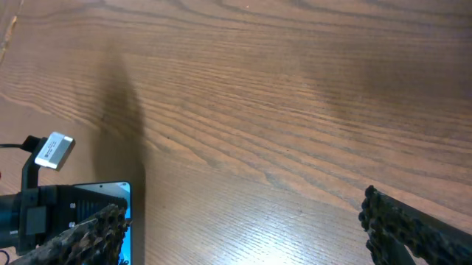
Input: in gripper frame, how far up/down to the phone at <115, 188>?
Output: 0.134 meters down.
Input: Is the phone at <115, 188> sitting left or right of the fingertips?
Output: left
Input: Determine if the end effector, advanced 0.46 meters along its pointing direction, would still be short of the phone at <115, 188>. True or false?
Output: False.
